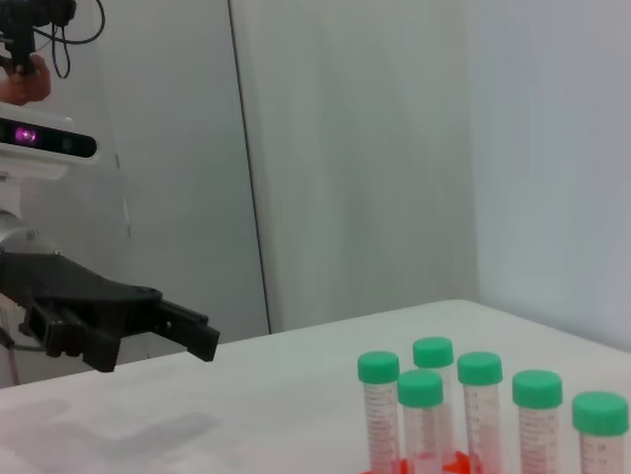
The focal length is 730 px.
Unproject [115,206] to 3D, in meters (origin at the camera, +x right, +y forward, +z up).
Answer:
(-0.513, 1.903, 0.078)

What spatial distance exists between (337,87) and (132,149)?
0.659m

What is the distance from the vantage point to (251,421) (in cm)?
64.1

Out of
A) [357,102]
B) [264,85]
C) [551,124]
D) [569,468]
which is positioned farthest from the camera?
[264,85]

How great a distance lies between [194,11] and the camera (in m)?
1.853

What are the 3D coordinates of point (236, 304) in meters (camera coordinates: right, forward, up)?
(-0.216, 2.017, -0.187)

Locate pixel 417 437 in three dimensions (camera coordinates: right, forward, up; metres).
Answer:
(0.051, 0.364, -0.099)

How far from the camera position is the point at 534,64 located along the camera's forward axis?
2.507ft

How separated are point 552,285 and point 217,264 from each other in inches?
51.17

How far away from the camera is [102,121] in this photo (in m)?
1.855

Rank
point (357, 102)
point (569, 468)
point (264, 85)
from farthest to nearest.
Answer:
point (264, 85) → point (357, 102) → point (569, 468)

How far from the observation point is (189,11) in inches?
72.88

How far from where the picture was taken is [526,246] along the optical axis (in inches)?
32.58

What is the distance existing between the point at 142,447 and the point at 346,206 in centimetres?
96.5

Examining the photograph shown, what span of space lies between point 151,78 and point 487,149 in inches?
47.42

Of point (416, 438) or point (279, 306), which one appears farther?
point (279, 306)

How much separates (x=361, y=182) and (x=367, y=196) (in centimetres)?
3.5

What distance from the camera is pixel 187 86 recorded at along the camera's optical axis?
1880mm

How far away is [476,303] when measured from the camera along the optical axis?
95.0 centimetres

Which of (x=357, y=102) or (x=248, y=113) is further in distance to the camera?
(x=248, y=113)

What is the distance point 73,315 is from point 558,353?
484 mm

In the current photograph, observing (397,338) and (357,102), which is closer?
(397,338)

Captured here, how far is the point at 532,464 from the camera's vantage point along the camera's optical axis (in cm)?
33.2
